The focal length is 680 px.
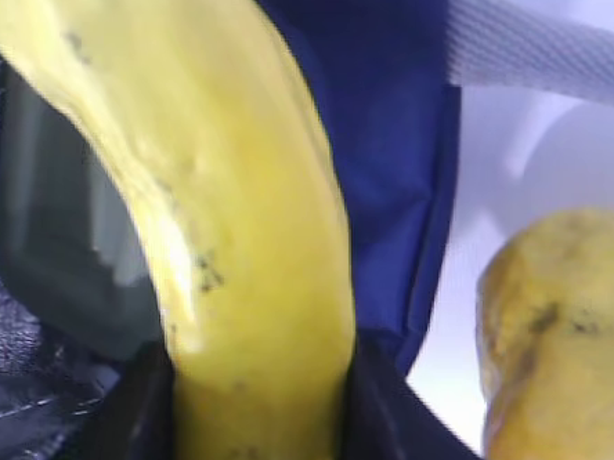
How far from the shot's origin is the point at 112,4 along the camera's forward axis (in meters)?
0.081

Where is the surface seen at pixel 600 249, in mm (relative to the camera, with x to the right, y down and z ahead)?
(71, 5, 170)

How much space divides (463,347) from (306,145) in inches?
6.59

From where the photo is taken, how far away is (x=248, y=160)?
0.288 feet

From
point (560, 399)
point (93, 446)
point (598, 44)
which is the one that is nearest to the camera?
point (93, 446)

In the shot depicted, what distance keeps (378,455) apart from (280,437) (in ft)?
0.058

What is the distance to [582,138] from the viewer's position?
0.715ft

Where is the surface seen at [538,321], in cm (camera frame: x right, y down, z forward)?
(5.5, 2.2, 16.6)

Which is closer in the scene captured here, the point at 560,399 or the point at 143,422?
the point at 143,422

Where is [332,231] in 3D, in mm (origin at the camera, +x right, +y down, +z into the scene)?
(4, 0, 97)

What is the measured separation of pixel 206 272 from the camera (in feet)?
0.296

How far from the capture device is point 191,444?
98 millimetres

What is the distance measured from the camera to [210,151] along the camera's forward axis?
86 millimetres

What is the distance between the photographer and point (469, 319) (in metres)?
0.240

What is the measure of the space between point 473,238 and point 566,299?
0.072 metres

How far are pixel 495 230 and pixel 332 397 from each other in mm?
148

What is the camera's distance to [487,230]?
23.4cm

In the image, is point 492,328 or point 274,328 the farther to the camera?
point 492,328

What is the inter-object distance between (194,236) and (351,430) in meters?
0.036

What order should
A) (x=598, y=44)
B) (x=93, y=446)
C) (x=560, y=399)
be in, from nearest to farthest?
1. (x=93, y=446)
2. (x=560, y=399)
3. (x=598, y=44)

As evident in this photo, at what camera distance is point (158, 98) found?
83 mm

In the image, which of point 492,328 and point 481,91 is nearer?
point 492,328

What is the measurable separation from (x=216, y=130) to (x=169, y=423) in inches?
1.70
